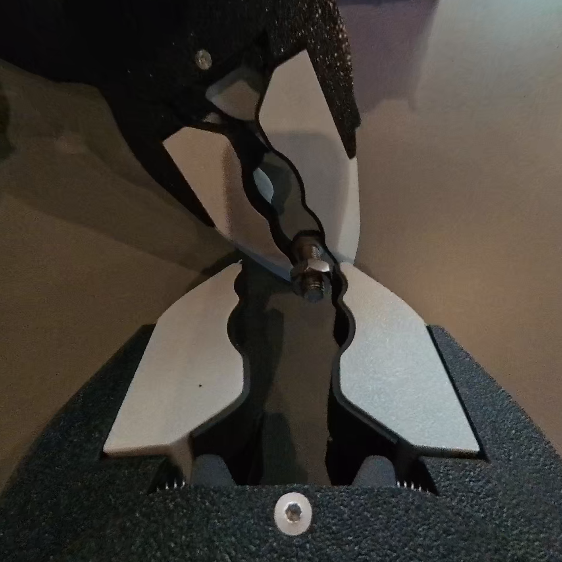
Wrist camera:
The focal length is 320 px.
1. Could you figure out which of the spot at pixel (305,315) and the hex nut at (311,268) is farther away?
The spot at pixel (305,315)
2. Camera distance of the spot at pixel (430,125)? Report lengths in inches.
9.1 in
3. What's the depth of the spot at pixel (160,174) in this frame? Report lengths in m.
0.144 m
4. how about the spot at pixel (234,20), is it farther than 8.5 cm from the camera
Yes
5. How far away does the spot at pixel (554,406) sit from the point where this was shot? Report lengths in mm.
167 mm
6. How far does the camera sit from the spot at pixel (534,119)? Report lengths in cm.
24.6 cm
